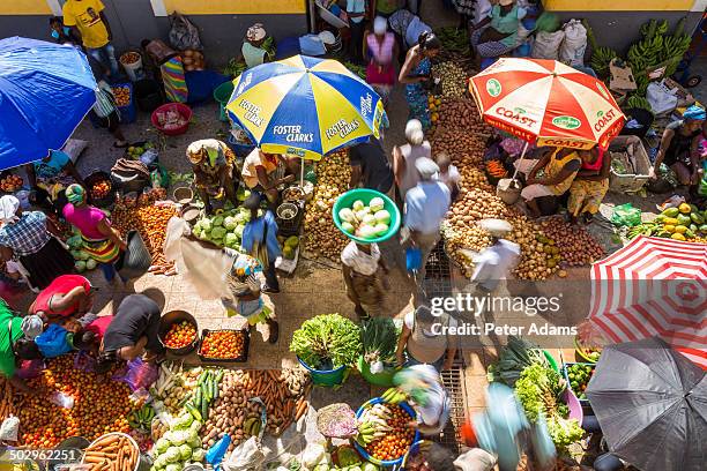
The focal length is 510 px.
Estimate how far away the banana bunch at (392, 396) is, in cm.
605.5
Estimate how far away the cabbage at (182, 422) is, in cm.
611.7
